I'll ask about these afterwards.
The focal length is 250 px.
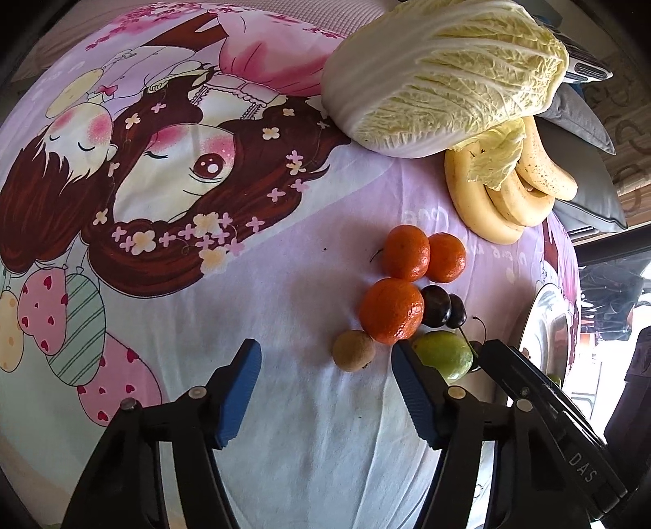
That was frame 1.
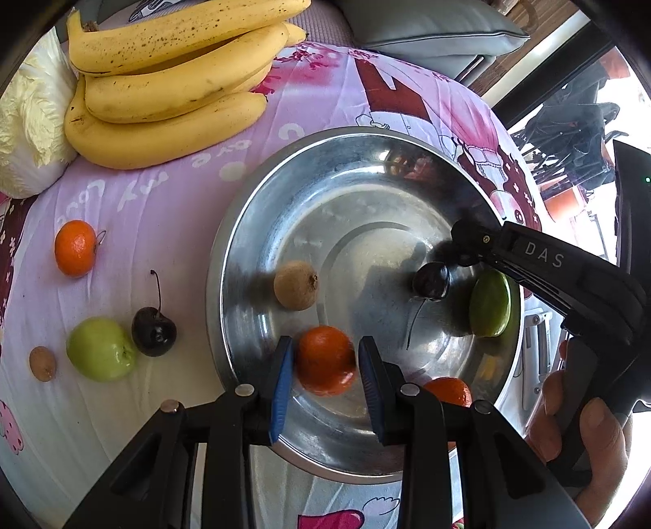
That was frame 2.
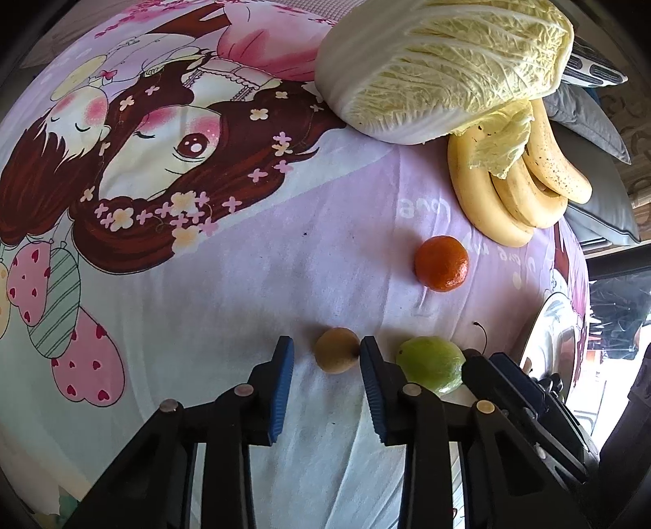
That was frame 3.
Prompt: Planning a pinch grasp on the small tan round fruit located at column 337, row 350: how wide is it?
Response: 2.6 cm

